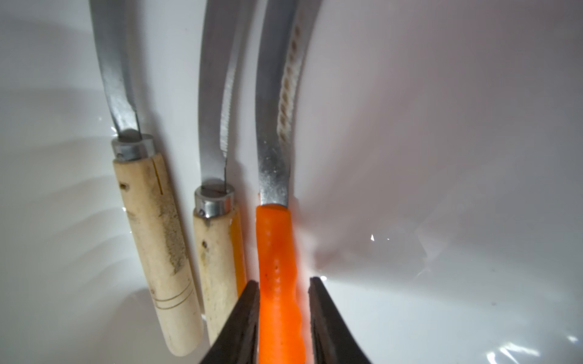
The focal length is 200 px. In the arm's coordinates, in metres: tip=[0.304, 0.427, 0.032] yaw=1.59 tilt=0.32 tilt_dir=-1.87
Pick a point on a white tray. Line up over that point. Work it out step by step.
White tray: at (442, 158)
Spot straight below the gripper: (286, 292)
Gap right in the image ≈ 0.051 m
Gap up in the image ≈ 0.062 m
Image right, in the arm's axes = (cos(yaw), sin(yaw)) = (cos(1.59), sin(1.59)) = (-0.019, 1.000)
Image up, in the arm's axes = (-sin(yaw), cos(yaw)) = (-1.000, -0.019)
Move = gap right × image right + gap up × image up = 0.051 × (-0.019, 1.000) + 0.062 × (-1.000, -0.019) = (-0.063, 0.050) m
Goal = tip + move = (0.304, 0.427) + (-0.063, 0.050) = (0.241, 0.477) m
Distance to move = √((-0.063)² + 0.050²) = 0.080 m
Lined up before the move (within 0.02 m)? 0.080 ≥ 0.02, so no
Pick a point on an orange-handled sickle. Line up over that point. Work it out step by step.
Orange-handled sickle: at (275, 246)
Spot straight below the gripper: (286, 292)
Gap right in the image ≈ -0.005 m
Gap up in the image ≈ 0.023 m
Image right, in the arm's axes = (cos(yaw), sin(yaw)) = (cos(1.59), sin(1.59)) = (-0.019, 1.000)
Image up, in the arm's axes = (-sin(yaw), cos(yaw)) = (-1.000, -0.019)
Move = gap right × image right + gap up × image up = -0.005 × (-0.019, 1.000) + 0.023 × (-1.000, -0.019) = (-0.023, -0.005) m
Goal = tip + move = (0.304, 0.427) + (-0.023, -0.005) = (0.281, 0.422) m
Distance to move = √((-0.023)² + (-0.005)²) = 0.024 m
Lined up before the move (within 0.02 m)? 0.024 ≥ 0.02, so no
